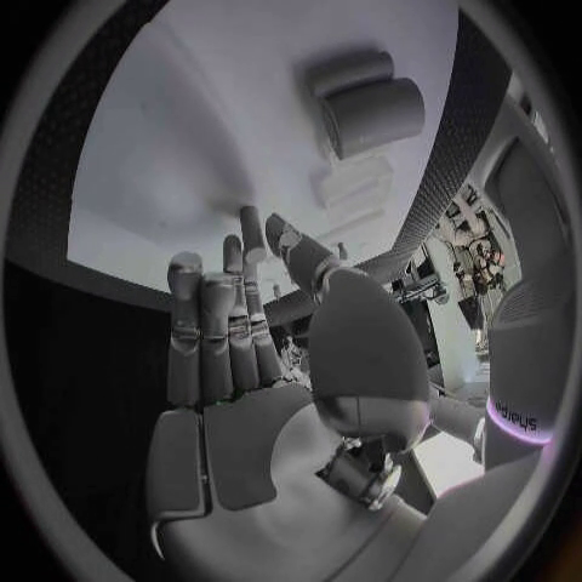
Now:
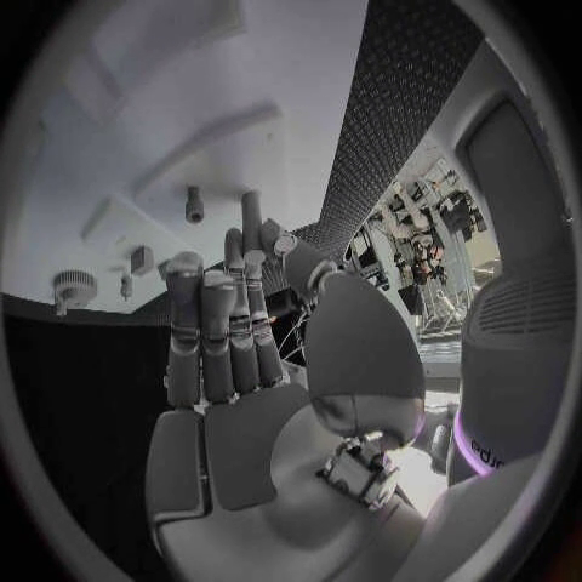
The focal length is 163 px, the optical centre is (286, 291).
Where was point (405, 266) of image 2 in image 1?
[465, 275]
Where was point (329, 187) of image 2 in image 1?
[400, 227]
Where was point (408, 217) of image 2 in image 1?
[464, 222]
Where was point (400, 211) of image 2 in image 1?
[457, 216]
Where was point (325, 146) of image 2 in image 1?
[402, 210]
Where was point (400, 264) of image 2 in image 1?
[460, 274]
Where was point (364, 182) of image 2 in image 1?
[422, 219]
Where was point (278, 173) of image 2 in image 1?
[376, 227]
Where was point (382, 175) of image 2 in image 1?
[435, 213]
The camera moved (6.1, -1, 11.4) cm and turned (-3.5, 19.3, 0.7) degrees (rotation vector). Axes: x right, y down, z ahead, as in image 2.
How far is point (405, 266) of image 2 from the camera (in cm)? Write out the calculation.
In image 1: (465, 275)
Lens distortion: too large to triangulate
Estimated depth ≈ 220.7 cm
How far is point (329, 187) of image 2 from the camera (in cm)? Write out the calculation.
In image 1: (400, 227)
Lens distortion: too large to triangulate
Estimated depth ≈ 17.7 cm
